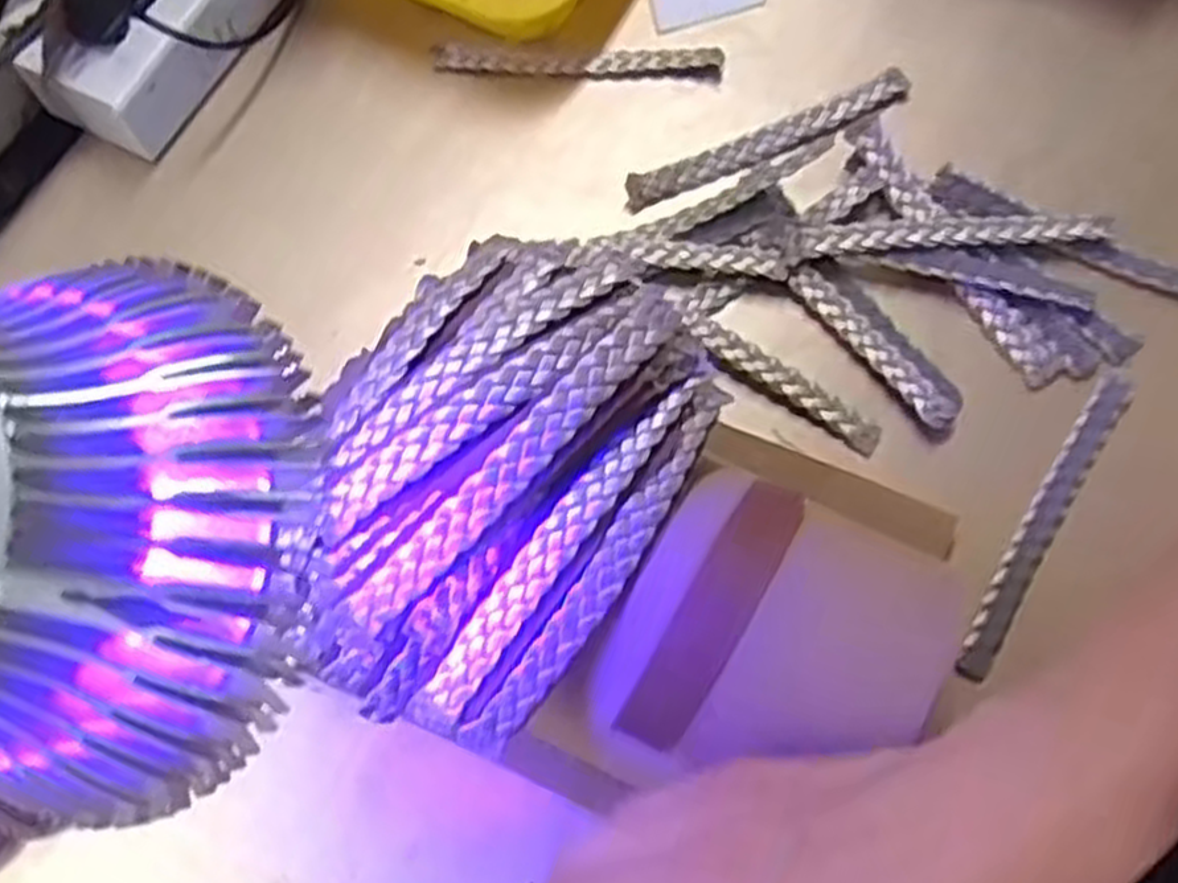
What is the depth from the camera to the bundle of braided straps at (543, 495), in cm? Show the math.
Edge pixels: (629, 262), (343, 692)
Real span parallel to the image plane ~ 15.0 cm
Span in pixels = sqrt((629 - 343)**2 + (692 - 262)**2) = 516 px
Focal length ~ 1060 px
Depth = focal length * real span / span in pixels = 1060 * 15.0 / 516 = 30.8 cm
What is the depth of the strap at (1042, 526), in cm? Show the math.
Edge pixels: (1122, 371), (962, 677)
Real span parallel to the image plane ~ 13.4 cm
Span in pixels = sqrt((1122 - 962)**2 + (677 - 371)**2) = 345 px
Depth = focal length * real span / span in pixels = 1060 * 13.4 / 345 = 41.2 cm
